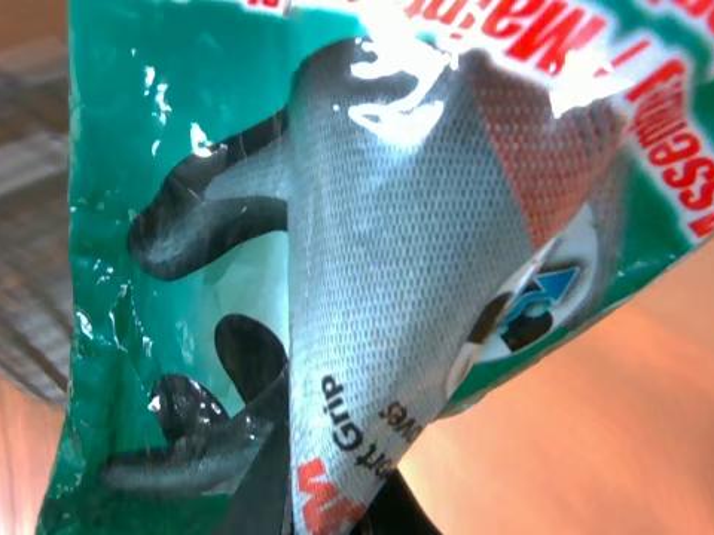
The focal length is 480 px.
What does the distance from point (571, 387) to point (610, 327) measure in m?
0.087

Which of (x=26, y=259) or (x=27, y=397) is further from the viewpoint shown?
(x=27, y=397)

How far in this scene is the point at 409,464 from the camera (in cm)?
40.8

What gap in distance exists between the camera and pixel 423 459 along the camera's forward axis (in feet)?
1.346

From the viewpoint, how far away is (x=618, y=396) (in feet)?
1.441

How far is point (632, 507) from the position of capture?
373 millimetres

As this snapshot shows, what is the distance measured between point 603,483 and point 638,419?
0.071 metres

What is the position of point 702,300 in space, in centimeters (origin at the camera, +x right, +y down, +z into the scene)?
(32.0, 3.1, 46.7)

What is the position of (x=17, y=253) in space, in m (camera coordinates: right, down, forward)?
(-0.290, -0.012, 0.390)

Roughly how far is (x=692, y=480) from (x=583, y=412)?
3.33 inches

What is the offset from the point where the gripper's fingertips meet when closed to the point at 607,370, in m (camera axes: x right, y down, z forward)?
(0.237, 0.061, 0.364)

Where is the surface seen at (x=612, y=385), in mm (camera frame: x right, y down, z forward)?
(229, 107, 448)

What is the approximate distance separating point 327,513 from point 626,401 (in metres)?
0.453

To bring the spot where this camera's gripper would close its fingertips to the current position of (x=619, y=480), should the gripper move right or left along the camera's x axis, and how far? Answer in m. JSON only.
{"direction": "right", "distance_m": 0.210}

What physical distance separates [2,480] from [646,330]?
24.70 inches

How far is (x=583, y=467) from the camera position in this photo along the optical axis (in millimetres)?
397

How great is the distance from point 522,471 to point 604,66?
39.3 centimetres

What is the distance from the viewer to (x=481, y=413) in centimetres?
43.6

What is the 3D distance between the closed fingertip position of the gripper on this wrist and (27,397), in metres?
0.527

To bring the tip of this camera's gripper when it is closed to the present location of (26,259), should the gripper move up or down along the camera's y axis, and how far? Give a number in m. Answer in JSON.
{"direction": "up", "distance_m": 0.041}

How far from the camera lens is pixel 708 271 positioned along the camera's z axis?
1.469 ft

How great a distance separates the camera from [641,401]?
434 mm

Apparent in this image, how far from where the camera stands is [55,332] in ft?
1.348
